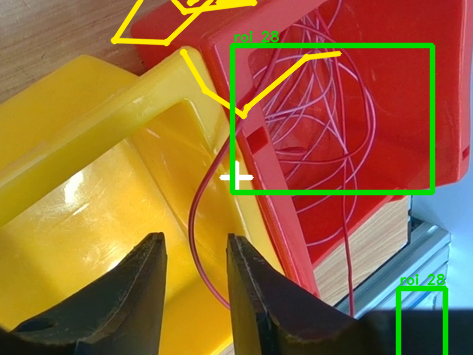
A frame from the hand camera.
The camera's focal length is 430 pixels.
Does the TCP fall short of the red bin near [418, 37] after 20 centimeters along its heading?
Nope.

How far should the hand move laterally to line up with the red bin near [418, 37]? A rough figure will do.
Right 10 centimeters.

